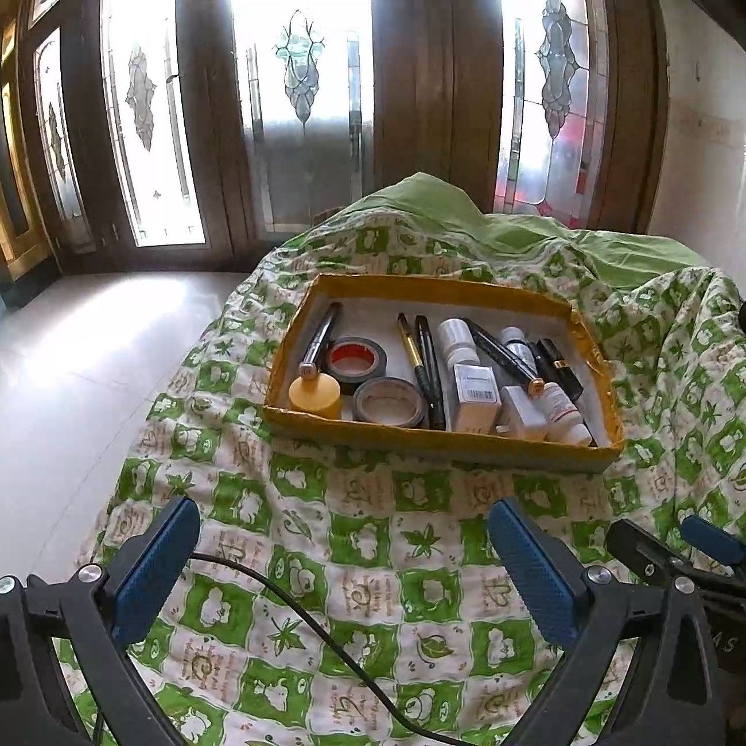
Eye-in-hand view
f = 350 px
grip width for the yellow cap seen at [309, 395]: 4 cm
more remote of the green-and-white quilt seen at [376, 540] and the yellow cap seen at [309, 395]: The yellow cap
